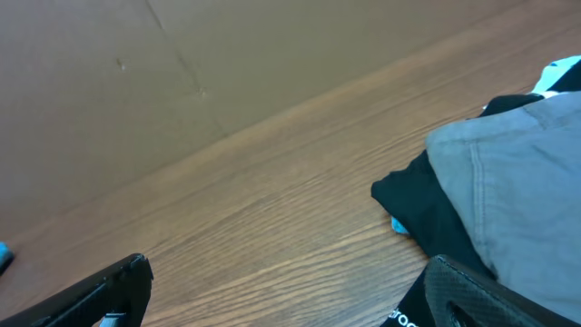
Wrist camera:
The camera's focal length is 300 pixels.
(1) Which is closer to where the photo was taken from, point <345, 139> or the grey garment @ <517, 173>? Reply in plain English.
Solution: From the camera's viewpoint, the closer of point <345, 139> and the grey garment @ <517, 173> is the grey garment @ <517, 173>.
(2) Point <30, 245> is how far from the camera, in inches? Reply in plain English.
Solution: In this image, the depth of point <30, 245> is roughly 24.0 inches.
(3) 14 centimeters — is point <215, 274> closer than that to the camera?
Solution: no
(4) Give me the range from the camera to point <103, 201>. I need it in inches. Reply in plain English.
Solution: Point <103, 201> has a depth from the camera of 24.9 inches.
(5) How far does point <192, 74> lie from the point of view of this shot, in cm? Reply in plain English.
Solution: Along the camera's viewing axis, point <192, 74> is 56.0 centimeters out.
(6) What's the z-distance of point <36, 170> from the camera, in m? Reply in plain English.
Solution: From the lens, point <36, 170> is about 0.607 meters away.
